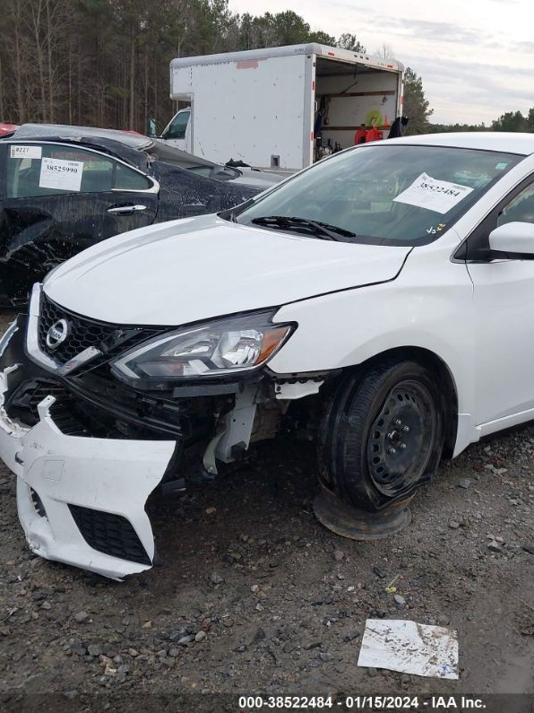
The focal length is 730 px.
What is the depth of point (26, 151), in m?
5.895
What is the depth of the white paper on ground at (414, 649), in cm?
251.8
